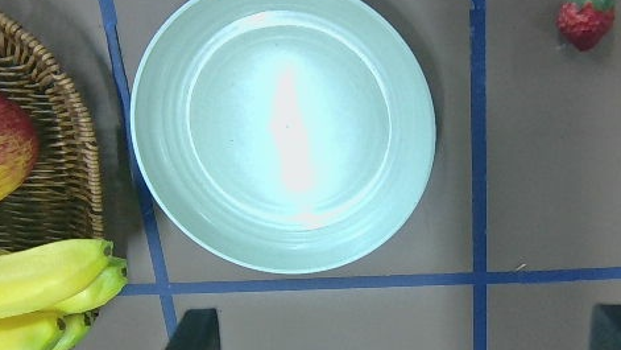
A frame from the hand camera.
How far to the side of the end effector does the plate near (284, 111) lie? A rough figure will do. 3 in left
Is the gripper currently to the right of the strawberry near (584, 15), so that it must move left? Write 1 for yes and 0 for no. 0
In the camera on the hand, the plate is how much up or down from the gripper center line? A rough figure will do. 1 in up
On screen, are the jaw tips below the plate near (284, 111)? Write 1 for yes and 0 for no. 1
